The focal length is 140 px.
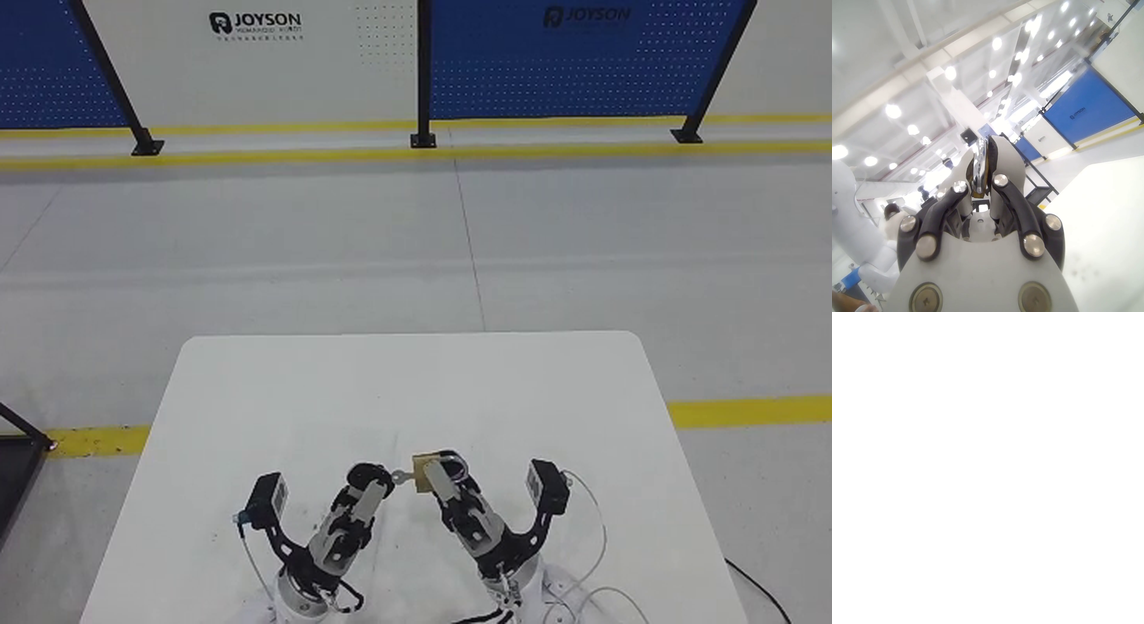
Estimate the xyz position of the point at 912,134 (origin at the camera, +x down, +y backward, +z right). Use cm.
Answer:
(-53.7, -340.1, -187.9)

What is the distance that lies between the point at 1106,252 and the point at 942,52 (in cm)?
270.4

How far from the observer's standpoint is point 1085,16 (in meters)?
3.263

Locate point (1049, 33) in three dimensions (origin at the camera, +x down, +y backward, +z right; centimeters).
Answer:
(-291.1, -315.0, 147.7)

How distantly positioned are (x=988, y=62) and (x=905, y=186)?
467.4 cm

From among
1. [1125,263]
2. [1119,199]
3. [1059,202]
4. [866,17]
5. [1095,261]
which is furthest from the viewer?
[866,17]

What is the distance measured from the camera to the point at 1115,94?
6.031 feet

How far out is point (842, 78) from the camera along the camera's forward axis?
5.403 feet

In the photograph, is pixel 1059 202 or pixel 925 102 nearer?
pixel 1059 202

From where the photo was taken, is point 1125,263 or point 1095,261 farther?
point 1095,261

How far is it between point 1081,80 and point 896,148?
4109 mm

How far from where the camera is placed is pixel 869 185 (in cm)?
357.2

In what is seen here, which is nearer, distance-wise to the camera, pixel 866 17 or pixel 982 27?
pixel 866 17

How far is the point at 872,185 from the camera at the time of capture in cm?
366.7

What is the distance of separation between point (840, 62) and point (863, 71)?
0.281 m

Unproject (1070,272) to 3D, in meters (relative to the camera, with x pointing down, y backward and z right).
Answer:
(0.247, -0.295, 0.175)

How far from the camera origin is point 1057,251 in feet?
0.217

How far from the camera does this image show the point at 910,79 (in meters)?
1.970

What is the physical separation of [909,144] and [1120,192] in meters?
4.163

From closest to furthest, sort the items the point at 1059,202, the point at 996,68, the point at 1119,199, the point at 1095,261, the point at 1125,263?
the point at 1125,263 < the point at 1095,261 < the point at 1119,199 < the point at 1059,202 < the point at 996,68

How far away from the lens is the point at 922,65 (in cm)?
201.3

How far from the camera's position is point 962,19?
205.4 centimetres

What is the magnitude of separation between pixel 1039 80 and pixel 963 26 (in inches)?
129.02
